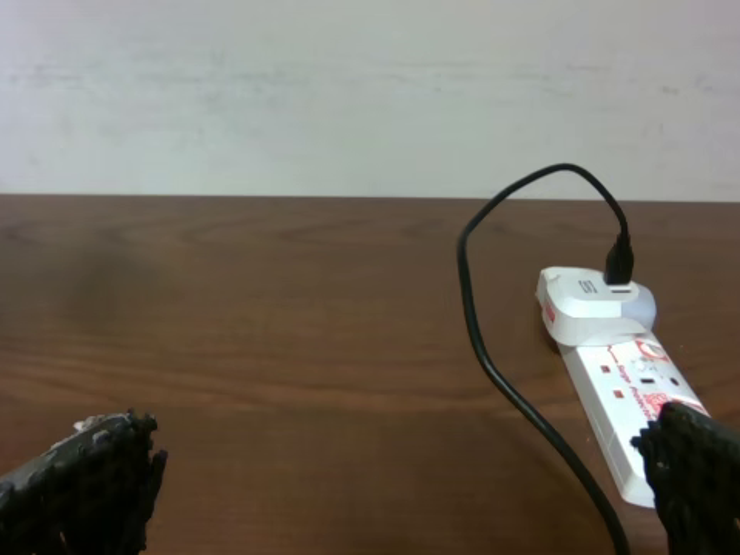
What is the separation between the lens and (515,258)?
486 millimetres

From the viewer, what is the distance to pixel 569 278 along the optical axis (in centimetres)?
34.5

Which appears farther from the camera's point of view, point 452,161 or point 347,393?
point 452,161

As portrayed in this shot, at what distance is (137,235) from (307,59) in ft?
0.872

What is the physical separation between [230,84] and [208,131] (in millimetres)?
64

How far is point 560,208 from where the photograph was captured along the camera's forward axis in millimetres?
583

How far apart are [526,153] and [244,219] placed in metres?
0.338

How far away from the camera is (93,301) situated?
44.4 centimetres

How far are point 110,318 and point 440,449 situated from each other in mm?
293

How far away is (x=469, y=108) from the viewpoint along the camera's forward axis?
0.559m

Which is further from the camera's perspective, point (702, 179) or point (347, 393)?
point (702, 179)

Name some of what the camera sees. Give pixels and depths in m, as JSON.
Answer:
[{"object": "white plug", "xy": [588, 298], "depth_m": 0.328}]

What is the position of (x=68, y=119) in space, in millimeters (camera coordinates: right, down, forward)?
(-357, -187, 600)

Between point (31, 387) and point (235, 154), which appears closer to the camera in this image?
point (31, 387)

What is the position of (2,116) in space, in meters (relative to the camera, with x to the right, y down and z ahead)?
(-0.437, -0.192, 0.603)

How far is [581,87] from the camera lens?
539mm

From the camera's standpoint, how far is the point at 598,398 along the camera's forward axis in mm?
300

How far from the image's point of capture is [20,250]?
1.728 ft
